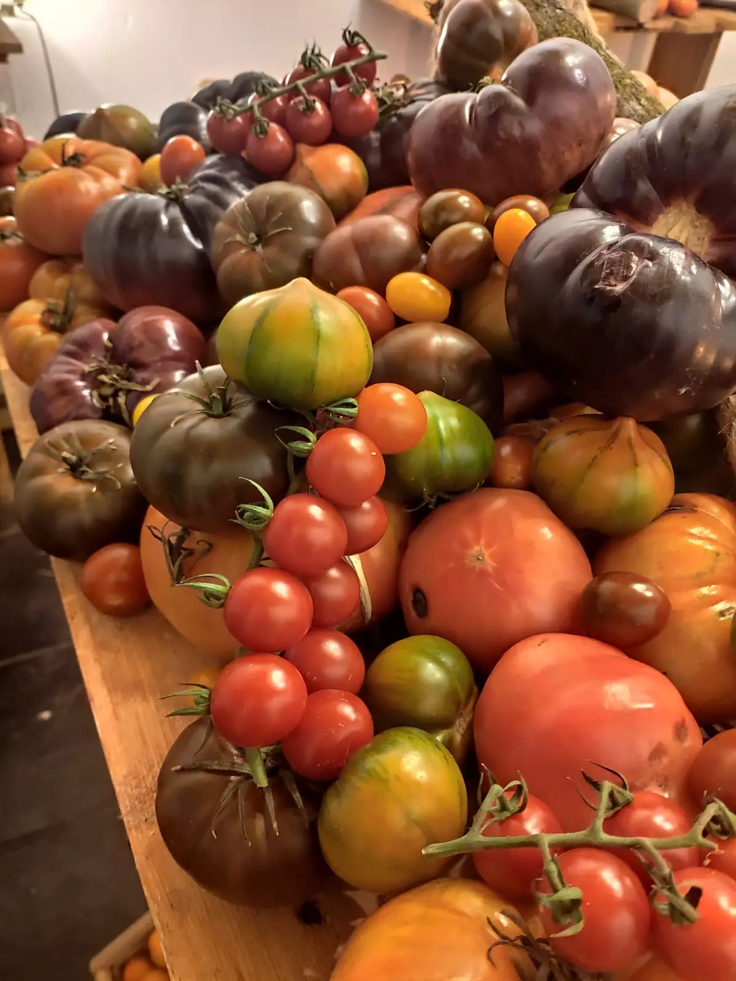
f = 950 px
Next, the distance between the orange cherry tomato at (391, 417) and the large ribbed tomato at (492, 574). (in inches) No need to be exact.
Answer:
The distance is about 3 inches.
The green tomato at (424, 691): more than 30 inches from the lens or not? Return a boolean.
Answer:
False
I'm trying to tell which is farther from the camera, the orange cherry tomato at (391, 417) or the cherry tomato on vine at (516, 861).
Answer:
That would be the orange cherry tomato.
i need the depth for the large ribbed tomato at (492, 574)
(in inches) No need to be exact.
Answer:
It's about 15 inches away.
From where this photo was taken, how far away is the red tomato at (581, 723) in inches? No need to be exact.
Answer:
13 inches.
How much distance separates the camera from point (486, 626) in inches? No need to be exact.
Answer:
Close to 15 inches.
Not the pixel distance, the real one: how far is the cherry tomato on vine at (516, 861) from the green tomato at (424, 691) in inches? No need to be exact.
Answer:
~3 inches
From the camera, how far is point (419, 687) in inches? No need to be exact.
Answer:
It's about 14 inches away.
